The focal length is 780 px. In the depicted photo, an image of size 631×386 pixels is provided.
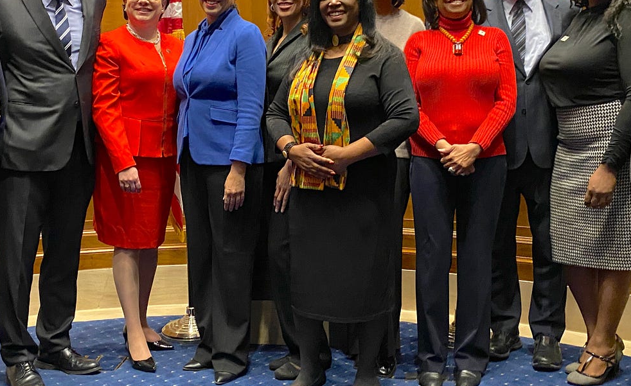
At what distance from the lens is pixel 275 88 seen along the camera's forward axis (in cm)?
316

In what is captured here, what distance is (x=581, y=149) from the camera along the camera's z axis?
304 centimetres

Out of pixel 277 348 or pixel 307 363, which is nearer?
pixel 307 363

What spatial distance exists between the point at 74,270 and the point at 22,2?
3.61 ft

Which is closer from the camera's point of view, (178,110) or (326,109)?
(326,109)

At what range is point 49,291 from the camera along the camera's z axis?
3216mm

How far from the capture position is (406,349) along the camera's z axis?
3587 mm

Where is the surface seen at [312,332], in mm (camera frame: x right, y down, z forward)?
(-10, 508, 2852)

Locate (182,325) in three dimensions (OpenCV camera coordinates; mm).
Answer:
(-658, 652, 3858)

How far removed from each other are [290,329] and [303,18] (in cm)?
130

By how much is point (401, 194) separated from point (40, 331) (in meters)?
1.61

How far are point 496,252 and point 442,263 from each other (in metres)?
0.48

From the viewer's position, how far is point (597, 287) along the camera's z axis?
318cm

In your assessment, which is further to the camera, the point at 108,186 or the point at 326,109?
the point at 108,186

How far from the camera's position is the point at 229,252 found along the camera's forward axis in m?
3.16

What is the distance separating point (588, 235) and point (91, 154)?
6.56 ft

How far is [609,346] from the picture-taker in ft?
10.2

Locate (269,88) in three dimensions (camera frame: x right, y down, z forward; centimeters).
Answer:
(-19, -43, 317)

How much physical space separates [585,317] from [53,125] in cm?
229

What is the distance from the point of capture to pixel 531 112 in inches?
125

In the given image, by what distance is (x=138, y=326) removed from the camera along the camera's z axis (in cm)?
332
